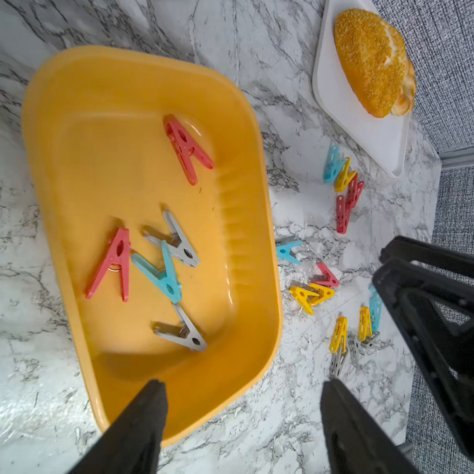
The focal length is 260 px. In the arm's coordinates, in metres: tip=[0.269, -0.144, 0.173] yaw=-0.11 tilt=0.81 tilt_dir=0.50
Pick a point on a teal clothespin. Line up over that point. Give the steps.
Teal clothespin: at (164, 280)
Where the gripper would land: (113, 302)
Gap right in the picture ≈ 0.038 m
Gap up in the picture ≈ 0.013 m
Picture right, in the arm's axes = (cos(yaw), sin(yaw)) = (cos(-0.11), sin(-0.11)) = (0.994, -0.110)
Picture up, in the arm's axes = (-sin(yaw), cos(yaw)) = (0.110, 0.994)
Move = gap right × picture right + gap up × picture up = 0.038 × (0.994, -0.110) + 0.013 × (0.110, 0.994) = (0.039, 0.009) m
Target = tip + move = (0.269, -0.144) + (0.039, 0.009) = (0.308, -0.135) m
Distance to move = √(0.039² + 0.009²) = 0.040 m
Already lined up (within 0.02 m)? 0.040 ≥ 0.02, so no
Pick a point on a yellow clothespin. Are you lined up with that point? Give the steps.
Yellow clothespin: at (301, 293)
Where the gripper would land: (113, 302)
Gap right in the picture ≈ 0.232 m
Gap up in the picture ≈ -0.027 m (measured in the arm's xy plane; from this camera angle, the point appears above the landing spot)
Picture right, in the arm's axes = (cos(yaw), sin(yaw)) = (cos(-0.11), sin(-0.11)) = (0.994, -0.110)
Picture up, in the arm's axes = (-sin(yaw), cos(yaw)) = (0.110, 0.994)
Move = gap right × picture right + gap up × picture up = 0.232 × (0.994, -0.110) + (-0.027) × (0.110, 0.994) = (0.228, -0.052) m
Target = tip + move = (0.269, -0.144) + (0.228, -0.052) = (0.497, -0.196) m
Distance to move = √(0.228² + (-0.052)²) = 0.234 m
Lined up (within 0.02 m)? 0.234 ≥ 0.02, so no
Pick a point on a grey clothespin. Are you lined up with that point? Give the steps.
Grey clothespin: at (182, 252)
Where the gripper would land: (113, 302)
Gap right in the picture ≈ 0.056 m
Gap up in the picture ≈ 0.034 m
Picture right, in the arm's axes = (cos(yaw), sin(yaw)) = (cos(-0.11), sin(-0.11)) = (0.994, -0.110)
Picture up, in the arm's axes = (-sin(yaw), cos(yaw)) = (0.110, 0.994)
Move = gap right × picture right + gap up × picture up = 0.056 × (0.994, -0.110) + 0.034 × (0.110, 0.994) = (0.059, 0.028) m
Target = tip + move = (0.269, -0.144) + (0.059, 0.028) = (0.328, -0.116) m
Distance to move = √(0.059² + 0.028²) = 0.065 m
Lined up (within 0.02 m)? 0.065 ≥ 0.02, so no
